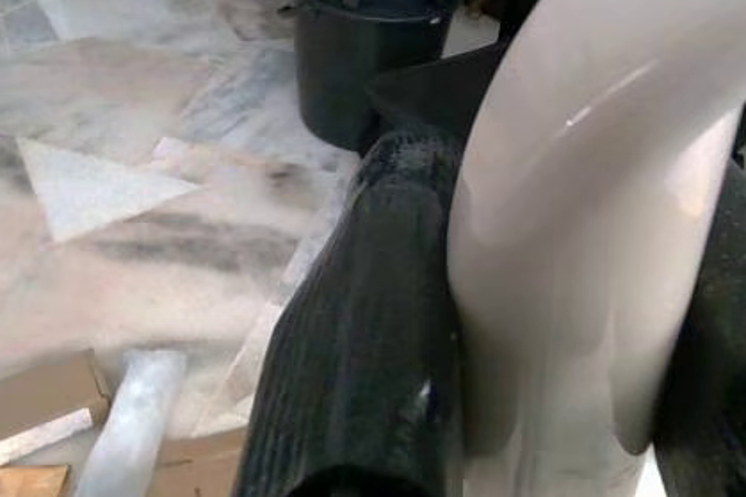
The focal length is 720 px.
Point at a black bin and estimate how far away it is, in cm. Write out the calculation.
Position in the image: (342, 45)
Endpoints: (296, 49), (448, 31)
Span in pixels = sqrt((448 - 296)^2 + (49 - 31)^2) = 153 px
True span ≈ 23.5 cm
Distance = focal length * true span / span in pixels = 720 * 23.5 / 153 = 110.6 cm
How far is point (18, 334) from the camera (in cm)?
84.3
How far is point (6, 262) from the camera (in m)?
0.913
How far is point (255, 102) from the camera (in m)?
1.237
